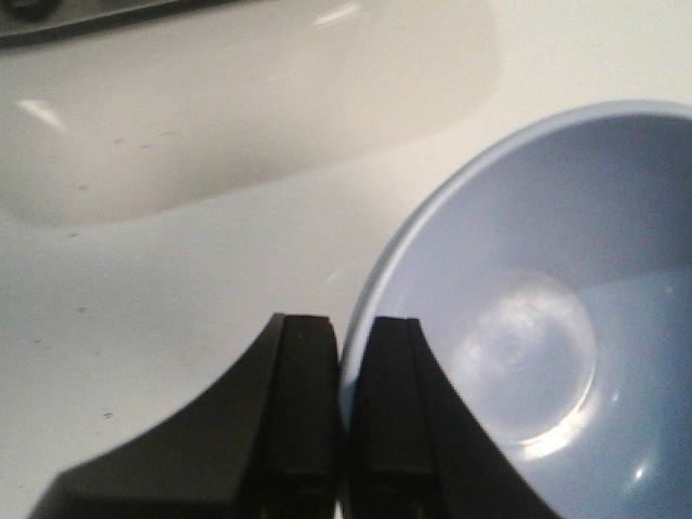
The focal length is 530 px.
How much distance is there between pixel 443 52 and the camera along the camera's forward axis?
0.295 metres

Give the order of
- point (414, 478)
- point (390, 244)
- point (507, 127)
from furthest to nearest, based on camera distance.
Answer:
point (507, 127) → point (390, 244) → point (414, 478)

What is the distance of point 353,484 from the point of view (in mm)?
82

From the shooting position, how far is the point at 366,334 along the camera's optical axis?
107mm

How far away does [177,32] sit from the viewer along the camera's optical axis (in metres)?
0.280

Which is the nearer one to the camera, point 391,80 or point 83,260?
point 83,260

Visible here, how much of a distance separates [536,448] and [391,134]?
17.5cm

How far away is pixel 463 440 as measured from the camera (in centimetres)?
7.8

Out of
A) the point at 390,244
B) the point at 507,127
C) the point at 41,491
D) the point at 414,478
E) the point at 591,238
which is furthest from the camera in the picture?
the point at 507,127

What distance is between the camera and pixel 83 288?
0.258m

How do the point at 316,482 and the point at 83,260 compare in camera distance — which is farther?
the point at 83,260

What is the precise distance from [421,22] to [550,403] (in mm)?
217

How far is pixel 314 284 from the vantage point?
10.61 inches

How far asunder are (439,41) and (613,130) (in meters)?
0.186

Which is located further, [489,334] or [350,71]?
[350,71]

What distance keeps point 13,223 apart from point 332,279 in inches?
6.18

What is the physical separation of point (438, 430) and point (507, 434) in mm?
92

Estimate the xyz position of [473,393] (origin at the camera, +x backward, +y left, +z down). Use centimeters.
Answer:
(-15.6, -3.7, 4.6)

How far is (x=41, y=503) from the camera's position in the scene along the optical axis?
59 millimetres

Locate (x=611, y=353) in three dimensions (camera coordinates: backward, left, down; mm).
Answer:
(-163, -80, 36)

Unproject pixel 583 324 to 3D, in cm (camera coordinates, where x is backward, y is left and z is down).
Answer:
(-16.2, -7.2, 2.7)

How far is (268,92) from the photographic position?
28.1 cm

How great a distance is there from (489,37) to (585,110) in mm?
193
